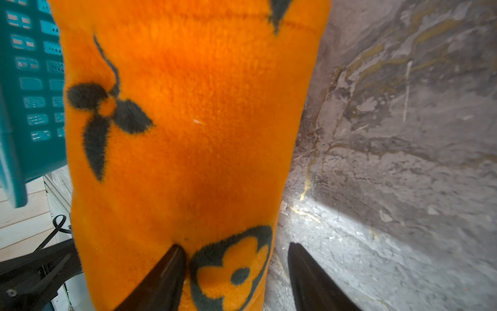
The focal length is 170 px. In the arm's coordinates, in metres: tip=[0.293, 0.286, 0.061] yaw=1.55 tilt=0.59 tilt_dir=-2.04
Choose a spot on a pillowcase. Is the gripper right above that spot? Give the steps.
Pillowcase: pixel (188, 135)
Where the gripper would land: (241, 253)
Error right in the image ≈ -0.014 m
Error up in the image ≈ 0.062 m
Image right, in the arm's axes = (cos(yaw), sin(yaw)) = (cos(1.55), sin(1.55)) = (0.021, 1.000)
Image up, in the arm's axes = (-sin(yaw), cos(yaw)) = (-1.000, 0.021)
Move = error right × image right + error up × image up = -0.014 × (0.021, 1.000) + 0.062 × (-1.000, 0.021) = (-0.062, -0.013) m
Target = tip + move = (0.293, 0.286) + (-0.062, -0.013) = (0.231, 0.273) m
Length of the move = √((-0.062)² + (-0.013)²) = 0.063 m
Lined up (within 0.02 m)? 0.063 ≥ 0.02, so no
